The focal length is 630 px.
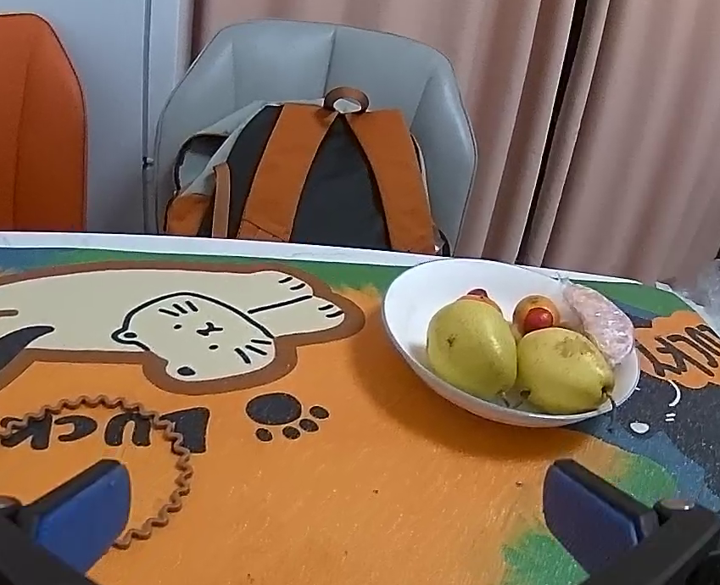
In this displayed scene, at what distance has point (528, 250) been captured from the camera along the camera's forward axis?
6.225 ft

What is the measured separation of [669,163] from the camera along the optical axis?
5.920ft

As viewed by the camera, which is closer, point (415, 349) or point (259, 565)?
point (259, 565)

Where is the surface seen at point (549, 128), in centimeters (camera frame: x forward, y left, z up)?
(166.3, -52.6, 45.8)

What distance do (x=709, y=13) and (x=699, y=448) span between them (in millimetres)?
1655

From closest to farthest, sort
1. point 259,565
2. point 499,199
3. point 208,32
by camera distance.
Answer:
point 259,565 < point 208,32 < point 499,199

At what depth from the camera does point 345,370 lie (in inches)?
18.21

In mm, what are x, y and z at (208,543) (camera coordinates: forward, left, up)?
(314, 81, -135)

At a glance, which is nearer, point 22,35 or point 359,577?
point 359,577

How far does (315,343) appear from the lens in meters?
0.48

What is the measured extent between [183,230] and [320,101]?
281 millimetres

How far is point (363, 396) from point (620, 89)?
1.55 metres

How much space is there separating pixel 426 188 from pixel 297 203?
0.672 feet

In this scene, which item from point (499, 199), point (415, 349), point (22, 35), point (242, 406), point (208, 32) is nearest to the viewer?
point (242, 406)

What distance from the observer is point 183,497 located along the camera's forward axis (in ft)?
1.11

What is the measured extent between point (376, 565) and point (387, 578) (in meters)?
0.01

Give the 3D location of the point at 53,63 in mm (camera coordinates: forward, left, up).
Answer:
(921, 510, 390)

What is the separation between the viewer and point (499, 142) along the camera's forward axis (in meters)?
1.69

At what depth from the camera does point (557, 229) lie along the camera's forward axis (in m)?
1.86

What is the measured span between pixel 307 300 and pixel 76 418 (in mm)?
226

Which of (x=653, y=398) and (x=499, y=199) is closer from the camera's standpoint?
(x=653, y=398)

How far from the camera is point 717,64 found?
1636 mm

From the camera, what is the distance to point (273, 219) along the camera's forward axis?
79.5cm
